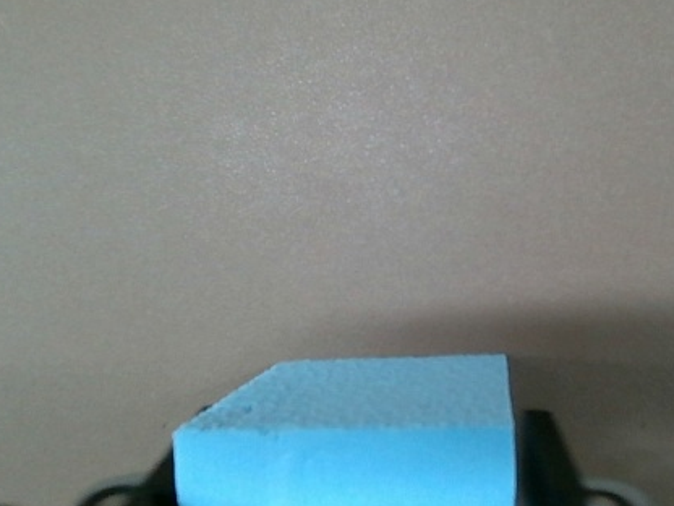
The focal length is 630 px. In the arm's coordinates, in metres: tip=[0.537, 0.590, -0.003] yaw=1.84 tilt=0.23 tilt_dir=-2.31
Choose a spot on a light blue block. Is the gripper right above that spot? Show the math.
Light blue block: pixel (339, 474)
Where the gripper would land: (382, 433)
Offset right in the picture ≈ 0.004 m
Offset up in the picture ≈ 0.011 m (measured in the arm's xy plane; from this camera angle, the point appears below the landing spot)
Picture right, in the arm's axes = (cos(yaw), sin(yaw)) = (cos(1.84), sin(1.84)) = (-0.266, 0.964)
Picture up, in the arm's axes = (-sin(yaw), cos(yaw)) = (-0.964, -0.266)
Move = offset right × picture right + offset up × picture up = 0.004 × (-0.266, 0.964) + 0.011 × (-0.964, -0.266) = (-0.012, 0.001) m
Goal = tip + move = (0.537, 0.590) + (-0.012, 0.001) = (0.525, 0.591) m
Distance to move = √((-0.012)² + 0.001²) = 0.012 m
Lined up (within 0.02 m)? 0.012 < 0.02, so yes
